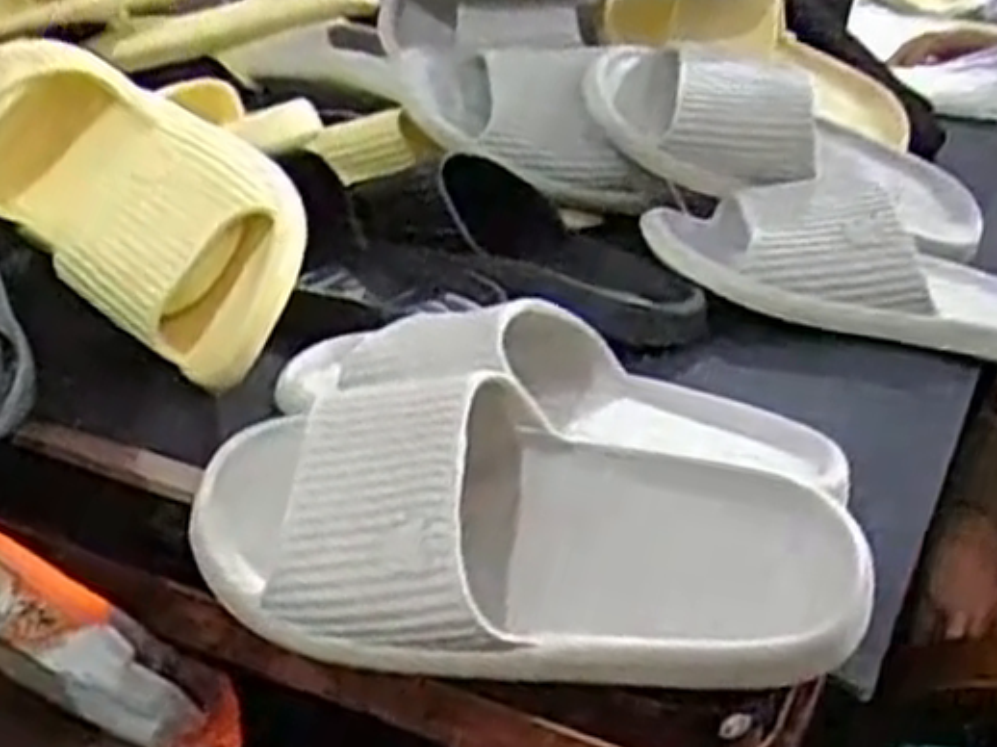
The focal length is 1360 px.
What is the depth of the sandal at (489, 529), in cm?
52.2
